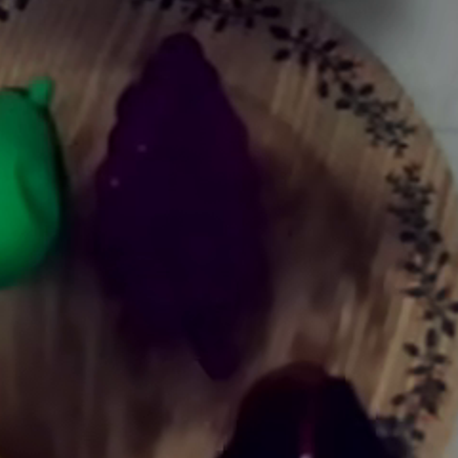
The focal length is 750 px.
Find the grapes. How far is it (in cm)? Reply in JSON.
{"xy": [182, 195], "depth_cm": 25.6}
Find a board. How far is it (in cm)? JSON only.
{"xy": [428, 252], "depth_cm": 31.8}
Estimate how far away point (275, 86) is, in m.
0.303
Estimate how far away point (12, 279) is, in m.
0.242
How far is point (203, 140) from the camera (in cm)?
26.1
